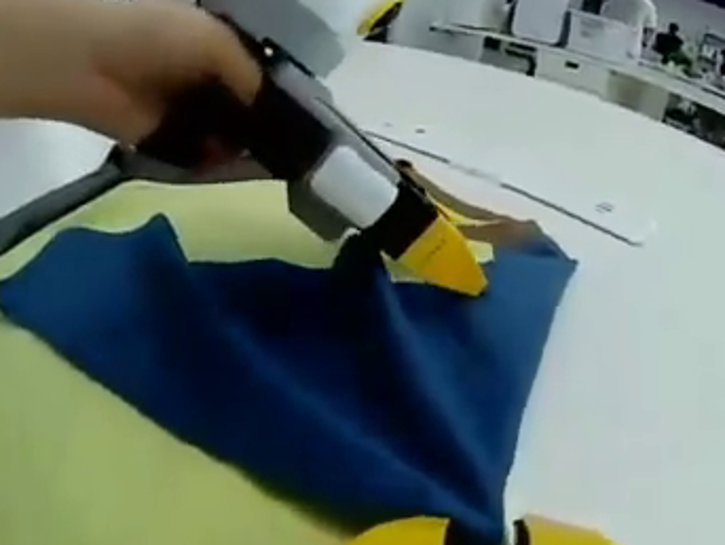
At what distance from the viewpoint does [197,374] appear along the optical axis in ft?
0.557

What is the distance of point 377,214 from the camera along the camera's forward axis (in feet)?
0.525

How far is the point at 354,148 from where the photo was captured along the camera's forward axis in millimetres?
155

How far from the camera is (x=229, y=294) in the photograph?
212 millimetres

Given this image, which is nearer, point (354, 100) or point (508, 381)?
point (508, 381)

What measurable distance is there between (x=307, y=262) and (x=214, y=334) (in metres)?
0.068

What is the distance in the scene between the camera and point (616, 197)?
0.340 m

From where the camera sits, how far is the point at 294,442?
143 millimetres

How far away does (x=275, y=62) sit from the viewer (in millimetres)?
151

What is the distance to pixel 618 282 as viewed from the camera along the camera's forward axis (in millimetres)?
235

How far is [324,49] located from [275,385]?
12.8 cm

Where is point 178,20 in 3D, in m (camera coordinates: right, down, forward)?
(-0.075, -0.093, 0.138)

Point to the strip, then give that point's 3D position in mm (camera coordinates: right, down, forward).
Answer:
[502, 189], at (108, -67, 334)

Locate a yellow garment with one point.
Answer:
[58,505]

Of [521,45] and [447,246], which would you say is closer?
[447,246]

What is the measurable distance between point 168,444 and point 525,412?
0.459 ft

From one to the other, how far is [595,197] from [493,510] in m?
0.300

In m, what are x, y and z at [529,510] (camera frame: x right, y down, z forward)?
(0.053, 0.081, 0.127)

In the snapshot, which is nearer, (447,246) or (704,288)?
(447,246)
